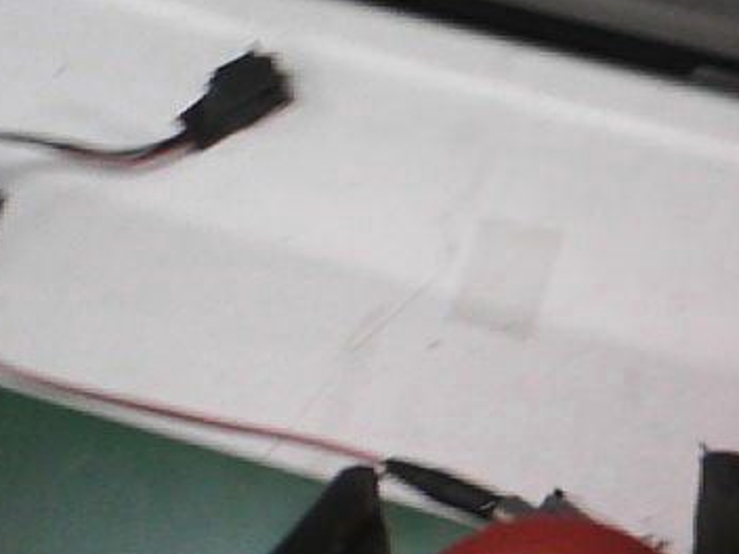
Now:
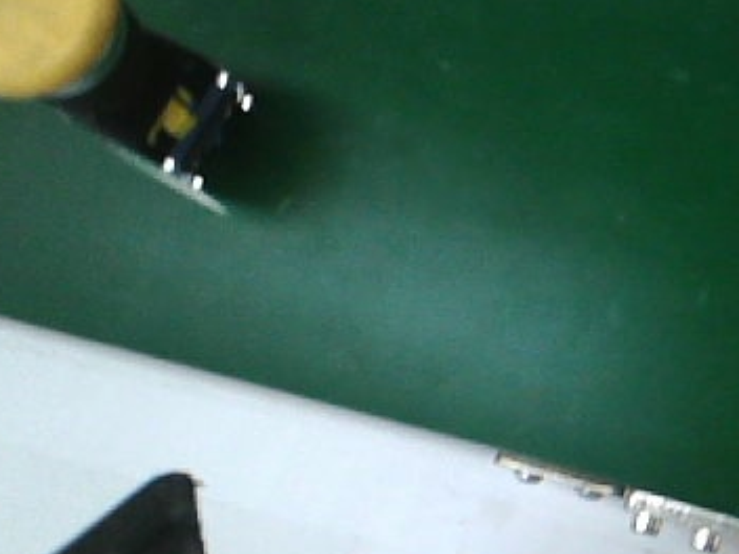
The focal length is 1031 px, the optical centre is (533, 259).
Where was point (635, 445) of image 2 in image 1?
out of view
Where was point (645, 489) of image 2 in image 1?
out of view
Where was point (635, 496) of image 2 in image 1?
out of view
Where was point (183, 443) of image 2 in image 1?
out of view
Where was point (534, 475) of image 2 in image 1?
out of view
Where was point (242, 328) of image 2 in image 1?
out of view
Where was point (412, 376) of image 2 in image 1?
out of view
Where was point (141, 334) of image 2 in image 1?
out of view
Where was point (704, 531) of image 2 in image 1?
out of view
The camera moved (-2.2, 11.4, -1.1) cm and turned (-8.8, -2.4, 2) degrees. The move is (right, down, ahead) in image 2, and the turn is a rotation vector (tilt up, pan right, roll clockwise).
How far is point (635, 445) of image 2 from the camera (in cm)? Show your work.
In image 1: out of view, so can't triangulate
Depth by eye ≈ 25.3 cm
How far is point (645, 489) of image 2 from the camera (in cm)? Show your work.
In image 1: out of view, so can't triangulate
Depth by eye ≈ 25.0 cm
